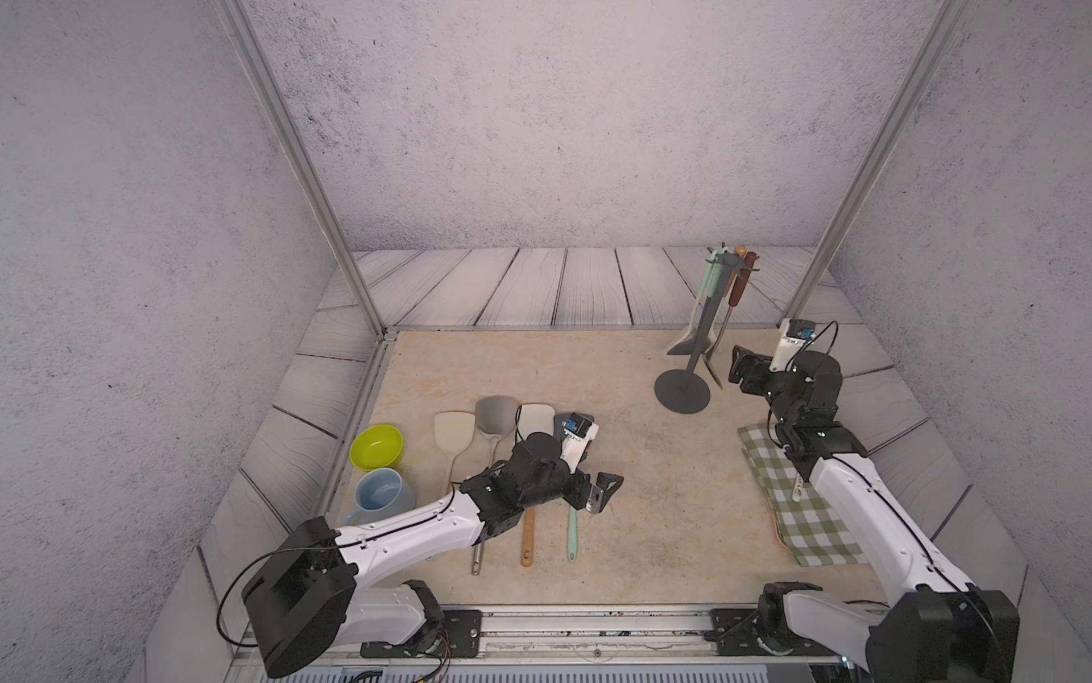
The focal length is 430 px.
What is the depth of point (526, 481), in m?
0.619
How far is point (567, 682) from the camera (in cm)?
70.8
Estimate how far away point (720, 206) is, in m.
0.998
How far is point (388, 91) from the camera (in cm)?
81.5
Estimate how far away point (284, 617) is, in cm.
42.5
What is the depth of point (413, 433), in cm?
101.3
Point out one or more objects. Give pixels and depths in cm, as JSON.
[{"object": "lime green bowl", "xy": [376, 446], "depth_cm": 97.8}]
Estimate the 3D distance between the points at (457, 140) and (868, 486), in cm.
91.6
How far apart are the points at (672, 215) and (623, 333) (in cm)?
35.3
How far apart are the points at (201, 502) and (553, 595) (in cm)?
59.1
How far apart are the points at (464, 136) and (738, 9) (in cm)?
53.8
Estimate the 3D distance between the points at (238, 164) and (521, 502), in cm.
74.0
